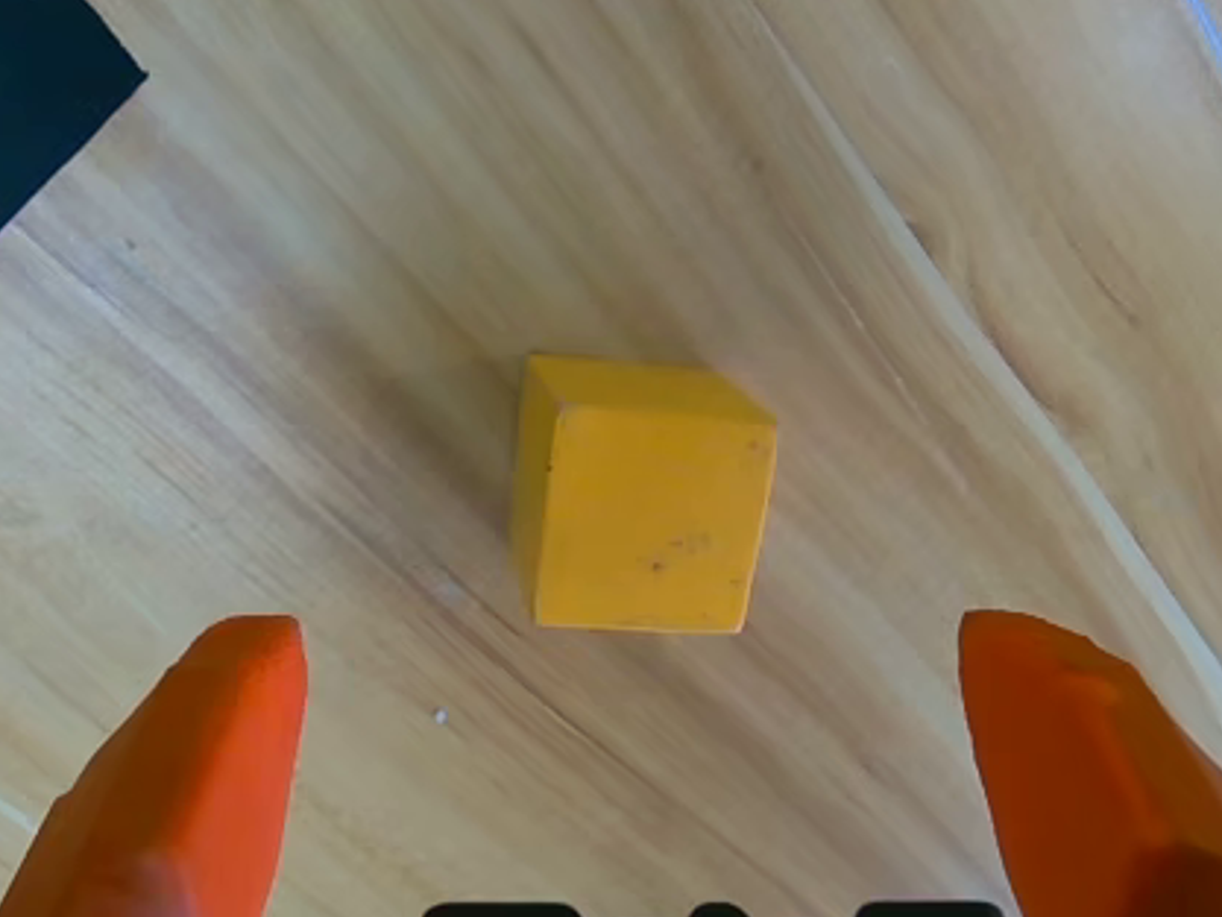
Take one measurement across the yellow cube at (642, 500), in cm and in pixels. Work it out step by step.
Real size ≈ 5.1 cm
Opposite edges: (632, 630), (653, 365)
Size in the image = √((653 − 632)² + (630 − 365)²) = 266 px
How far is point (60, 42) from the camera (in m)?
0.19
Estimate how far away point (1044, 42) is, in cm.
21.7
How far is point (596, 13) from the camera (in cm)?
20.1
